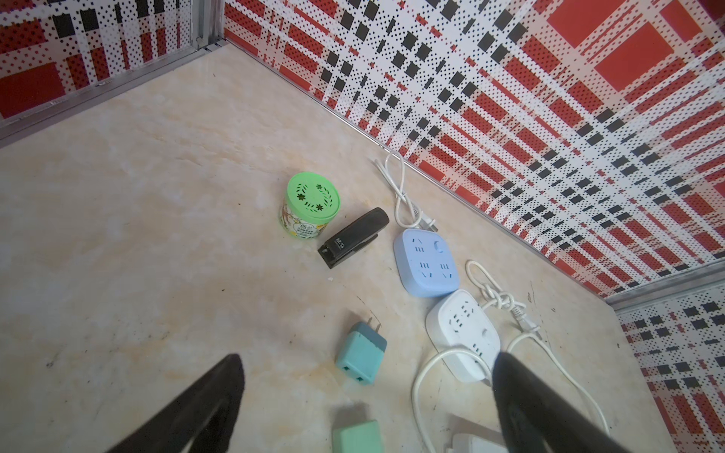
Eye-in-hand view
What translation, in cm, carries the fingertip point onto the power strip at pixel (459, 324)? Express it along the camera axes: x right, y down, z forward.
(12.8, 8.1, 26.1)

